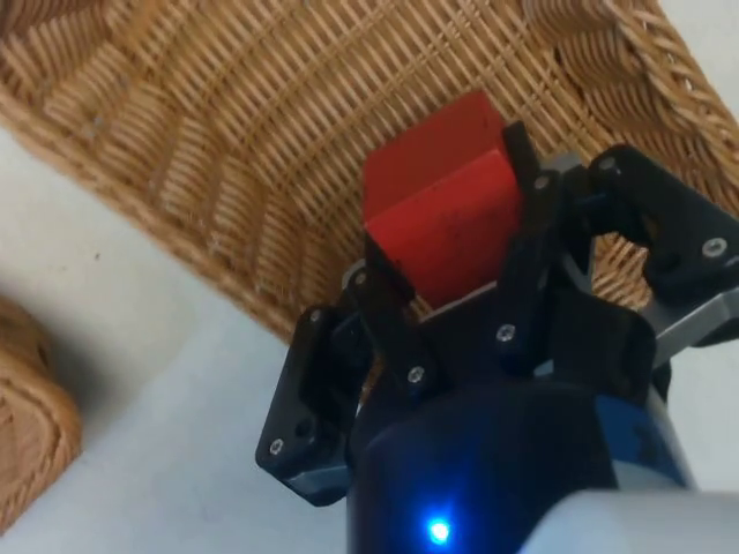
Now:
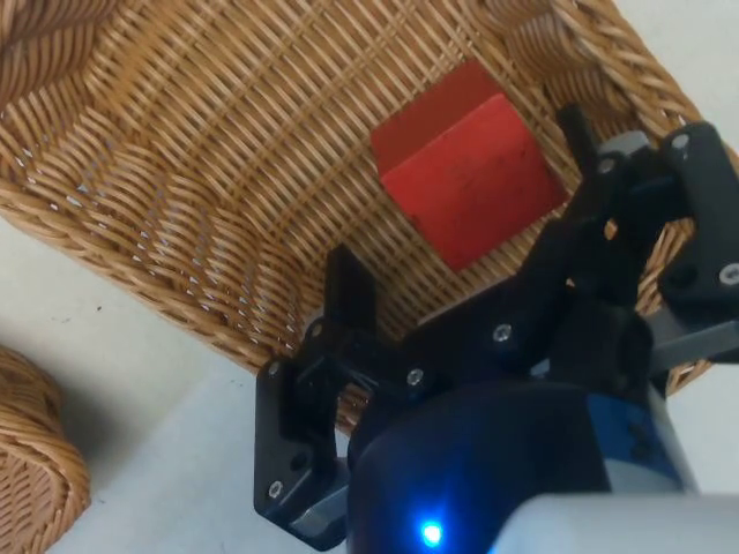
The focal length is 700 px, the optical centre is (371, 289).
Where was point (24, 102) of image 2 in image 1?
[46, 28]
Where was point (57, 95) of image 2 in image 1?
[77, 25]
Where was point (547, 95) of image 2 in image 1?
[559, 59]
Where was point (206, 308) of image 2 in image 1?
[212, 251]
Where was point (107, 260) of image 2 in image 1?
[119, 193]
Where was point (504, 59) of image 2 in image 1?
[518, 19]
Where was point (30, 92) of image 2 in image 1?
[52, 19]
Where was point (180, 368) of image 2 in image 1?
[175, 323]
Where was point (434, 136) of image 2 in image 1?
moved
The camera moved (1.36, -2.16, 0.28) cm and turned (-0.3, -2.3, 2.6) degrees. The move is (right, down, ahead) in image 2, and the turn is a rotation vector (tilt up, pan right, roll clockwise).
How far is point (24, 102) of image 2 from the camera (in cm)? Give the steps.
Match in image 1: (46, 28)
Lens distortion: small
Corrected for the turn = (46, 28) rotated by (0.3, 2.3, -2.6) degrees = (68, 43)
Shift in y = 43 - 102 = -59 px
Pixels from centre = 43 - 289 = -246 px
Depth = (focal length · move down - pixels from centre · move ahead) / shift = (700 · (-2.16) - (-246) · 0.28) / (-59) = (-1512 - (-68.88)) / (-59) = -1443.12 / (-59) = 24.5 cm
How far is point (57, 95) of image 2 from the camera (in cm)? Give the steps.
Match in image 1: (77, 25)
Lens distortion: small
Corrected for the turn = (77, 25) rotated by (0.3, 2.3, -2.6) degrees = (97, 38)
Shift in y = 38 - 95 = -57 px
Pixels from centre = 38 - 289 = -251 px
Depth = (focal length · move down - pixels from centre · move ahead) / shift = (700 · (-2.16) - (-251) · 0.28) / (-57) = (-1512 - (-70.28)) / (-57) = -1441.72 / (-57) = 25.3 cm
